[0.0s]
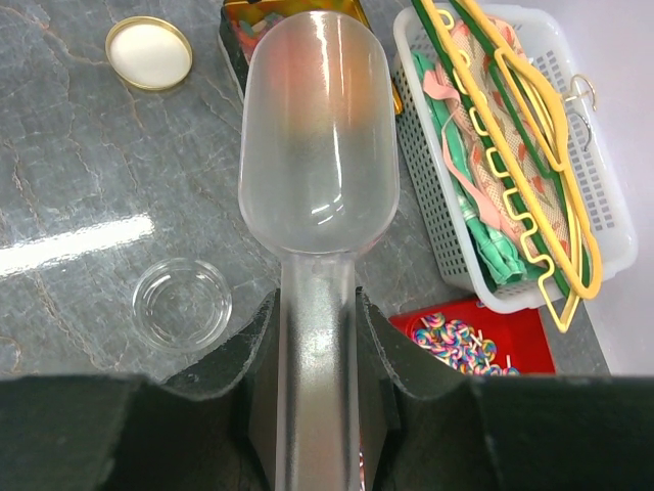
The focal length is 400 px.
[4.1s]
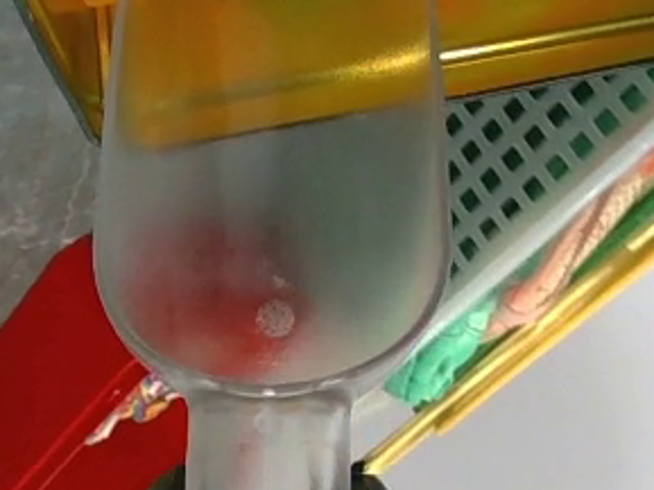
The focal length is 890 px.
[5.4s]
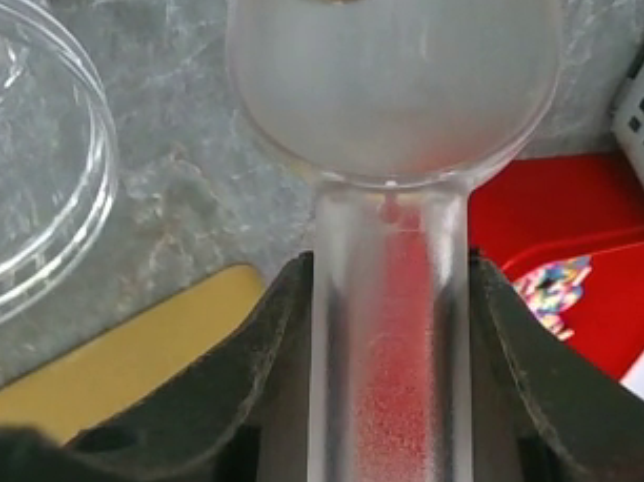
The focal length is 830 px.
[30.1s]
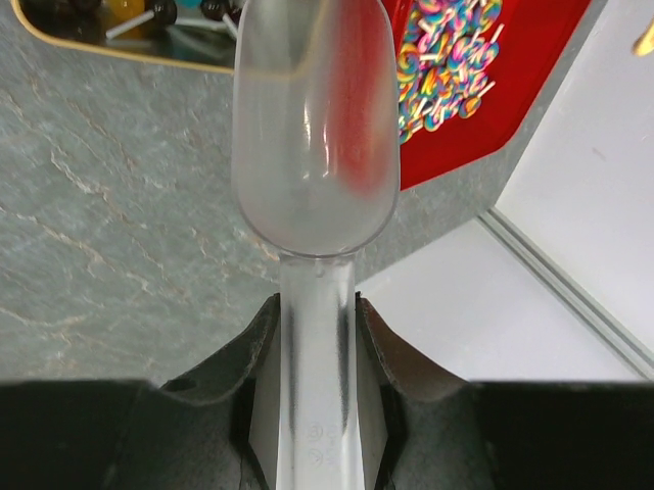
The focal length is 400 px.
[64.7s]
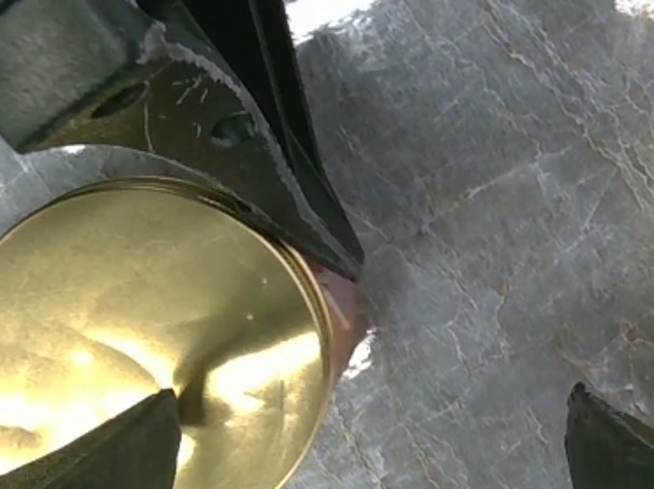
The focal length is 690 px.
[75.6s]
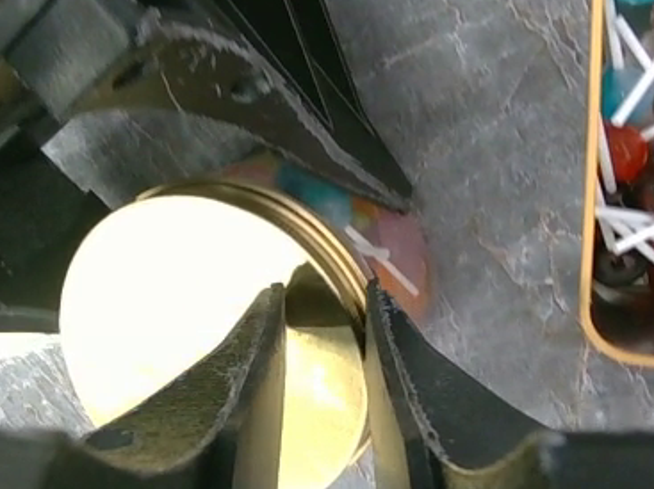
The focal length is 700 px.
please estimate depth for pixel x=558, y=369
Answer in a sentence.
The distance between the camera and pixel x=558, y=369 comes out to 20.7 centimeters.
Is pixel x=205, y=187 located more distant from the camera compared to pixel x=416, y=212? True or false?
False.
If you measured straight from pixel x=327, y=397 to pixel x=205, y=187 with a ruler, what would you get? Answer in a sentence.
Measured point to point, pixel x=327, y=397 and pixel x=205, y=187 are 5.4 centimeters apart.
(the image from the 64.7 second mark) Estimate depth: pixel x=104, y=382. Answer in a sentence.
The picture puts pixel x=104, y=382 at a depth of 15.1 centimeters.
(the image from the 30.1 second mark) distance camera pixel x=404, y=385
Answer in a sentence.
From where the picture was taken, pixel x=404, y=385 is about 6.8 centimeters away.
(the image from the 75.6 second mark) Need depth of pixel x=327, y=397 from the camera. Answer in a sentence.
The distance from the camera to pixel x=327, y=397 is 15.5 centimeters.
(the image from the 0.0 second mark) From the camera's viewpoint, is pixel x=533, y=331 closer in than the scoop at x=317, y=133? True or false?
False.
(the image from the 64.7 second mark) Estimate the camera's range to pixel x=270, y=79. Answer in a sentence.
In camera coordinates, pixel x=270, y=79 has a depth of 15.4 centimeters.
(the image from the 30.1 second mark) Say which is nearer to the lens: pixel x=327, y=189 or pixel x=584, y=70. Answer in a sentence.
Of pixel x=327, y=189 and pixel x=584, y=70, the shallower in depth is pixel x=327, y=189.
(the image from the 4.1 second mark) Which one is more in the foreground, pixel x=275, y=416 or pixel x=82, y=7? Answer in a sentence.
Between pixel x=275, y=416 and pixel x=82, y=7, the one closer to the camera is pixel x=275, y=416.
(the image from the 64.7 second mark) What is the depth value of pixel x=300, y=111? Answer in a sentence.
Looking through the camera, pixel x=300, y=111 is about 17.8 centimeters away.
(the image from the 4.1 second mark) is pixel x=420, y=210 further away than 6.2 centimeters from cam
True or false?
True.
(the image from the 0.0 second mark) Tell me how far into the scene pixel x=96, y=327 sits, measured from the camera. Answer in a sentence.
The camera sees pixel x=96, y=327 at a depth of 36.6 centimeters.
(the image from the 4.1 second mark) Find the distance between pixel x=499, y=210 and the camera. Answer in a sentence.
The range from the camera to pixel x=499, y=210 is 31.2 centimeters.
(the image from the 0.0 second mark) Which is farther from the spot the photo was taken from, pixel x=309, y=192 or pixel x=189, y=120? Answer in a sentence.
Checking pixel x=309, y=192 against pixel x=189, y=120, the farther from the camera turns out to be pixel x=189, y=120.
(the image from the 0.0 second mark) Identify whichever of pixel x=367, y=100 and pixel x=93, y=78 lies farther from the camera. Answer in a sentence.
Between pixel x=367, y=100 and pixel x=93, y=78, the greater distance from the camera belongs to pixel x=93, y=78.
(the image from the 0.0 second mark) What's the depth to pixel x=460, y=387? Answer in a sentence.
The distance between the lens and pixel x=460, y=387 is 3.9 centimeters.
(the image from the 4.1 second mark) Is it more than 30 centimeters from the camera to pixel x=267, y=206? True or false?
False.
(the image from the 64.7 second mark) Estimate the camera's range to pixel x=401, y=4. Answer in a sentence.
The picture puts pixel x=401, y=4 at a depth of 20.4 centimeters.
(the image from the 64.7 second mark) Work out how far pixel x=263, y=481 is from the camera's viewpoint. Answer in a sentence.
The camera sees pixel x=263, y=481 at a depth of 15.2 centimeters.
